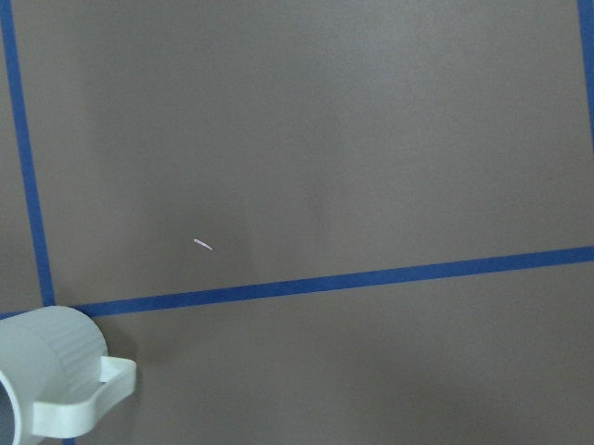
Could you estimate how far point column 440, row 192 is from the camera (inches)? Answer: 11.4 in.
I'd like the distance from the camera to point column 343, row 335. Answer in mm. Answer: 299 mm.
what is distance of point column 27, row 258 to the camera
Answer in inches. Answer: 12.5 in.
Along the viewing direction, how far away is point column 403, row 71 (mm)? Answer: 289 mm.
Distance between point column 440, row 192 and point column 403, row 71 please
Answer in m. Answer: 0.085 m.
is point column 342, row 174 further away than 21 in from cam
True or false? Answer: False.
